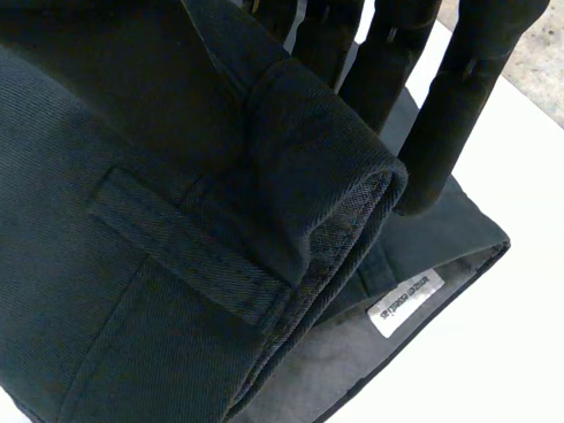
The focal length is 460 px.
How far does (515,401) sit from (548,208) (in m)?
0.237

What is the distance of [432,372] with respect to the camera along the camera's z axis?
241mm

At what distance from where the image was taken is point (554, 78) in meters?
0.601

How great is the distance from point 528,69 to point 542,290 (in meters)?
0.404

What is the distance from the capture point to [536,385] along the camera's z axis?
27.1 cm

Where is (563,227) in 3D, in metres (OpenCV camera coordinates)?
(0.260, 0.014, 0.420)

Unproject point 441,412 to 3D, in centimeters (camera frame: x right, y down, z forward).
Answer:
(8.0, 10.0, 22.8)

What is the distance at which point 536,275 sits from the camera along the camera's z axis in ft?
1.134

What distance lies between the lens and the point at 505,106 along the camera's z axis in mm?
560

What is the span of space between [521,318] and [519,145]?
261 millimetres

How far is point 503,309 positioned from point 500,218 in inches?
3.90

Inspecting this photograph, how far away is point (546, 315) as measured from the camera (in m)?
0.319

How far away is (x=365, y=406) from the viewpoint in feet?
0.693

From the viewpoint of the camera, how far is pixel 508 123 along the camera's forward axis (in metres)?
0.524
